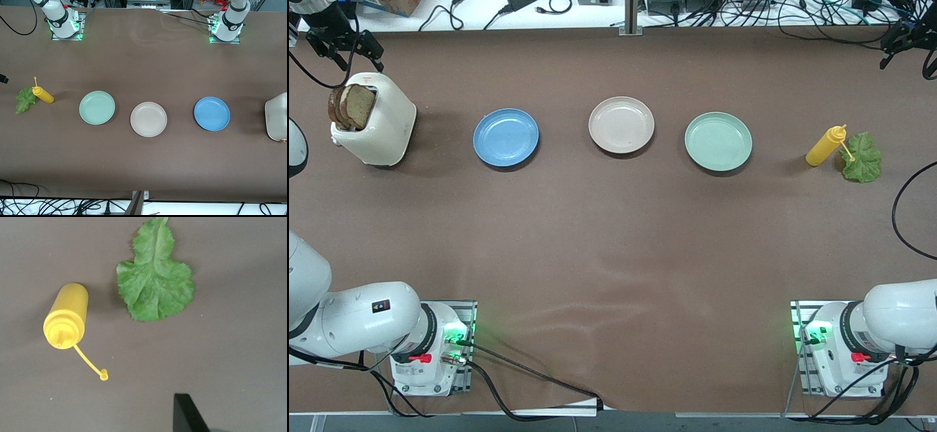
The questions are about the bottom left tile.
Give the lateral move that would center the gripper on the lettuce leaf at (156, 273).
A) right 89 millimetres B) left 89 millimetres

A)

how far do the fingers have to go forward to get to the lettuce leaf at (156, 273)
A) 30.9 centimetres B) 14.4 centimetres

A)

